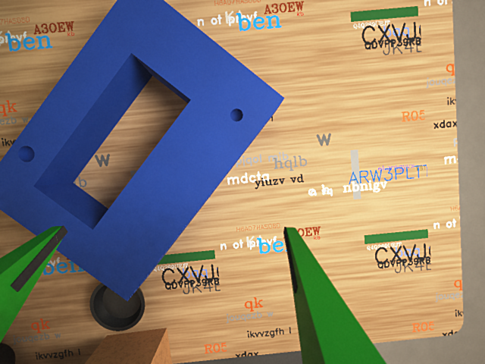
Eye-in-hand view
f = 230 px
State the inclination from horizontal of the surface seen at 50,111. 0 deg.
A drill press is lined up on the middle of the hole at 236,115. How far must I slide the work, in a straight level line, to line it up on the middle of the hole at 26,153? 16.0cm.
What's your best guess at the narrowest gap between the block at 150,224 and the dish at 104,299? 0.7cm.
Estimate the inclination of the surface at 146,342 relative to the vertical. 0 deg.
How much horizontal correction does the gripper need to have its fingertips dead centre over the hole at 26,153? 13.3cm.
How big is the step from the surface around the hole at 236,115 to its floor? 0.7cm.
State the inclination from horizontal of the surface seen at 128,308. 0 deg.
